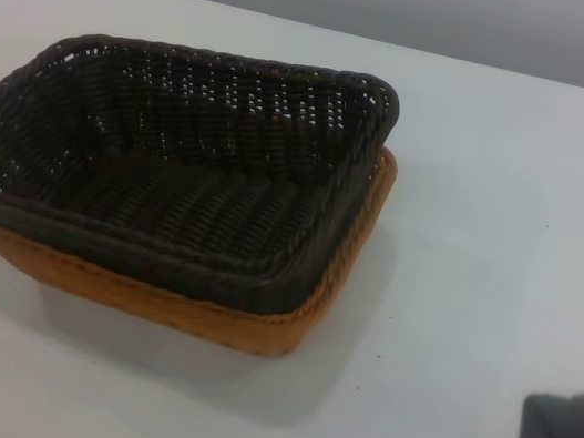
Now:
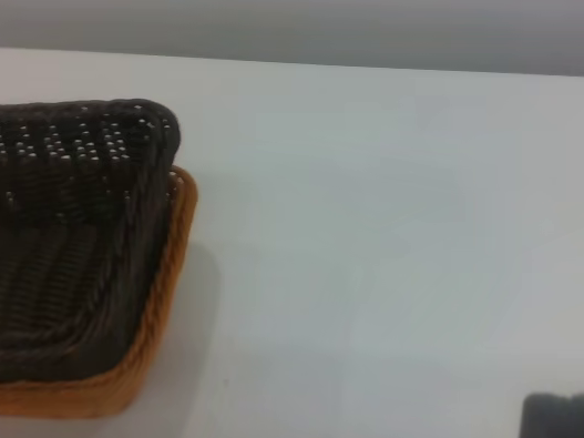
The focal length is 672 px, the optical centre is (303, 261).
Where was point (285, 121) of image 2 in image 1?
[496, 124]
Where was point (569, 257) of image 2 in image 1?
out of view
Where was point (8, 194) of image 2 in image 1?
[229, 138]
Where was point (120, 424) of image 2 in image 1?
[279, 366]
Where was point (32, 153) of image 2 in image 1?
[259, 106]
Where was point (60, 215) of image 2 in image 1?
[267, 167]
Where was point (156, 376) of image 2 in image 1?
[320, 333]
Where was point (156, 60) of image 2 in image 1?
[382, 43]
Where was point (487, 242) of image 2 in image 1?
out of view
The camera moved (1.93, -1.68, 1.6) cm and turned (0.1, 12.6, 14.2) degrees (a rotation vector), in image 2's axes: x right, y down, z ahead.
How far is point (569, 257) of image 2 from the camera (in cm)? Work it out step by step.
In image 1: out of view, so can't triangulate
Depth by eye ≈ 52.5 cm
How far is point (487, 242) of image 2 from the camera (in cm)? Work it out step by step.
In image 1: out of view, so can't triangulate
Depth by eye ≈ 53.3 cm
